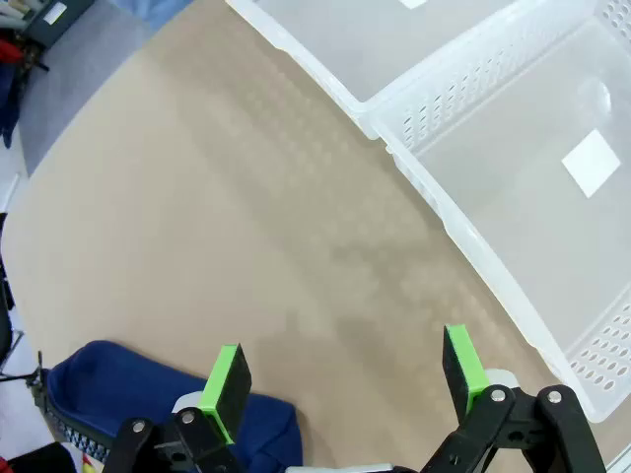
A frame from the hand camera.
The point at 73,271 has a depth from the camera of 30.3 centimeters.
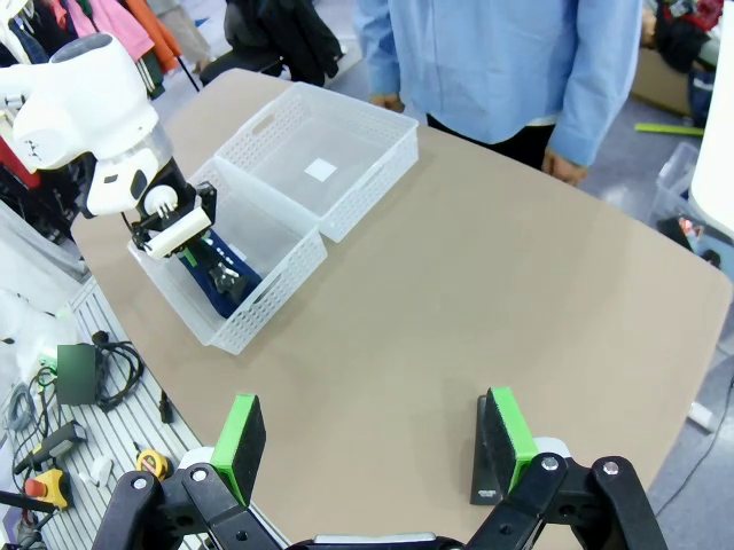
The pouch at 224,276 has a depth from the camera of 51.7 centimeters.
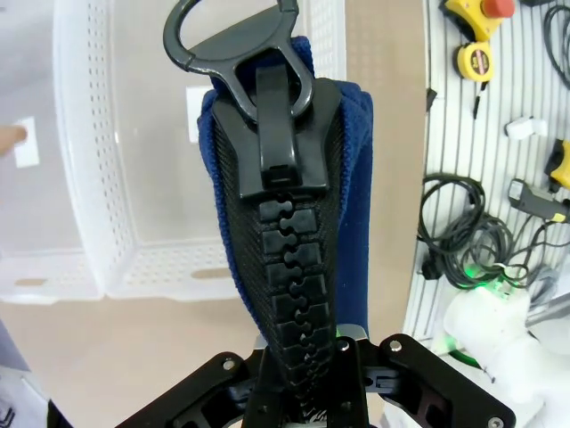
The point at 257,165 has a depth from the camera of 7.3 centimeters.
